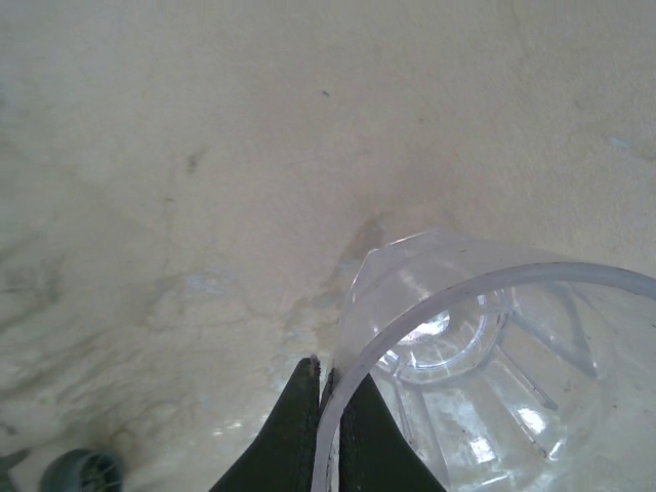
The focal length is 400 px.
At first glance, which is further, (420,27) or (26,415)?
(26,415)

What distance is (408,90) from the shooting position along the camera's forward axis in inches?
6.94

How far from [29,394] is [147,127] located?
0.144 metres

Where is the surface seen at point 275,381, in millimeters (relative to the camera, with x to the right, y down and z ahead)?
(-23, 64, 188)

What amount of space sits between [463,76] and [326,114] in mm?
62

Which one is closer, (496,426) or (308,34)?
(496,426)

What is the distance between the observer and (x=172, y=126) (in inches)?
7.34

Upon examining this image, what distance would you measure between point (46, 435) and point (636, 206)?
0.295 metres

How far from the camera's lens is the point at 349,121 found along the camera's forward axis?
0.588ft

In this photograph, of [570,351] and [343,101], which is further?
[343,101]

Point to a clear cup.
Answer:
[483, 369]

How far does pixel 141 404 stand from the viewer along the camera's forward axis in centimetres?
19.5

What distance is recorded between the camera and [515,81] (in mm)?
172

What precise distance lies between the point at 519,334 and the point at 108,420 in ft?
0.632

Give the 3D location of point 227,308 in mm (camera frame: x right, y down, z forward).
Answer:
(-46, 30, 188)

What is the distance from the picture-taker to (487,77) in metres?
0.173

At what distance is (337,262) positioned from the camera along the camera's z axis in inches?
7.19

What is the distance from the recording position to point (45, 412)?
19.9 cm
